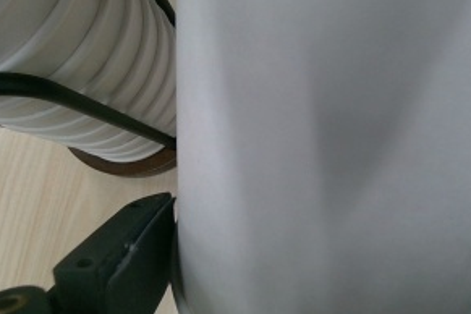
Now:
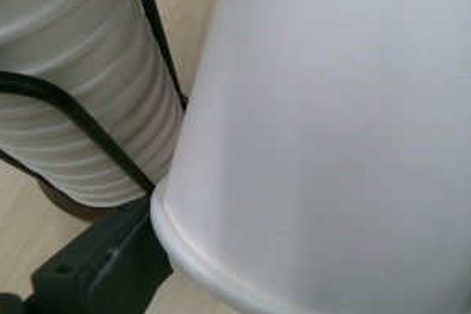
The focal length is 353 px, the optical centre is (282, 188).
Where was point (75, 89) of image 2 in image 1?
[58, 71]
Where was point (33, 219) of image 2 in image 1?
[68, 177]
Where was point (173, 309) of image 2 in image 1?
hidden
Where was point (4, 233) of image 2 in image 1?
[47, 192]
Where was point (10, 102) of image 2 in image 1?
out of view
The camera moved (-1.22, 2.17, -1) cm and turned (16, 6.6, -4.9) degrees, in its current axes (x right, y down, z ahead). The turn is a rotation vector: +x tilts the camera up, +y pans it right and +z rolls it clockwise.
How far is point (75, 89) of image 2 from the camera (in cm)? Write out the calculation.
In image 1: (58, 71)
Lens distortion: small
Without the rotation = (58, 71) rotated by (-16, -6.6, 4.9) degrees = (20, 148)
Shift in y = 148 - 89 = 59 px
Pixels from centre = 148 - 188 = -40 px
Depth = (focal length · move down - pixels from centre · move ahead) / shift = (353 · 2.17 - (-40) · (-1)) / 59 = (766.01 - 40) / 59 = 726.01 / 59 = 12.3 cm
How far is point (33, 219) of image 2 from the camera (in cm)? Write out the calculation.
In image 1: (68, 177)
Lens distortion: small
Without the rotation = (68, 177) rotated by (-16, -6.6, 4.9) degrees = (-1, 258)
Shift in y = 258 - 219 = 39 px
Pixels from centre = 258 - 188 = 70 px
Depth = (focal length · move down - pixels from centre · move ahead) / shift = (353 · 2.17 - 70 · (-1)) / 39 = (766.01 - (-70)) / 39 = 836.01 / 39 = 21.4 cm
